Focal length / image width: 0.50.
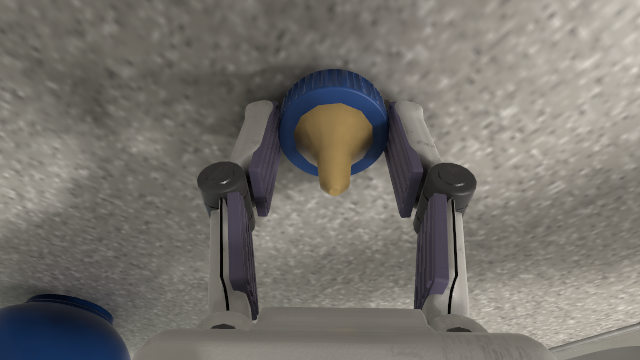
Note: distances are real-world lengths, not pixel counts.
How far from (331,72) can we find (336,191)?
0.051 m

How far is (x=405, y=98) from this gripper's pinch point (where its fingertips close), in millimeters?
39

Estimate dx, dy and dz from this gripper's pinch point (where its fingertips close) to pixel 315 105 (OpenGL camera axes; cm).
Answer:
(-0.7, 1.4, 0.8)

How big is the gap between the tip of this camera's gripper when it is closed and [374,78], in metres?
0.032

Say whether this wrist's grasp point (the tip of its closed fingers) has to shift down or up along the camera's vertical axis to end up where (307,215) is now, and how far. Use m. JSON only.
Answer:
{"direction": "down", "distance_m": 0.037}

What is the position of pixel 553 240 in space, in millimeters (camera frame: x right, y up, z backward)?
(151, -39, -211)

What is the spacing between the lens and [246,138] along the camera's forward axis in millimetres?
117

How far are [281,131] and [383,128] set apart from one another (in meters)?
0.042

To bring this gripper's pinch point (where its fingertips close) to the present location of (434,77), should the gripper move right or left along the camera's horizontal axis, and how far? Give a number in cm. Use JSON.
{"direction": "right", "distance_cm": 4.2}

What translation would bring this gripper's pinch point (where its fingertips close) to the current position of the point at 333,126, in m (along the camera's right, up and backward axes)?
(0.000, 0.005, 0.010)

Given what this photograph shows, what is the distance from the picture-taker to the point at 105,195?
0.187m

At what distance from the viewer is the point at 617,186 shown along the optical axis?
0.583 ft

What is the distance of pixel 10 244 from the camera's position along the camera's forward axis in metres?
0.221

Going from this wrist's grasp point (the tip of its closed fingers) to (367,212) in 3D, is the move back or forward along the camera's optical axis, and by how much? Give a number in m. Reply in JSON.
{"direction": "forward", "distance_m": 0.059}

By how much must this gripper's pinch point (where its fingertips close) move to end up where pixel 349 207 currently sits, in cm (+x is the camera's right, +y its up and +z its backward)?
(1.2, -3.1, -5.6)

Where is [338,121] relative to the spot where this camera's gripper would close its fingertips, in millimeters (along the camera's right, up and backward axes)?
(2, 7, 10)

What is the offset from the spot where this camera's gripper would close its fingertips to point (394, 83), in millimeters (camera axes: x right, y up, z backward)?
(26, 26, -3)

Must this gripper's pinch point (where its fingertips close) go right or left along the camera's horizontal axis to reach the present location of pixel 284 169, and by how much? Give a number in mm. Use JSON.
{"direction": "left", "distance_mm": 24}

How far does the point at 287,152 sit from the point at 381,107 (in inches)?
1.75

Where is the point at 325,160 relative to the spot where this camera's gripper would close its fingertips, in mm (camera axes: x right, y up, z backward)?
(-4, -8, 16)
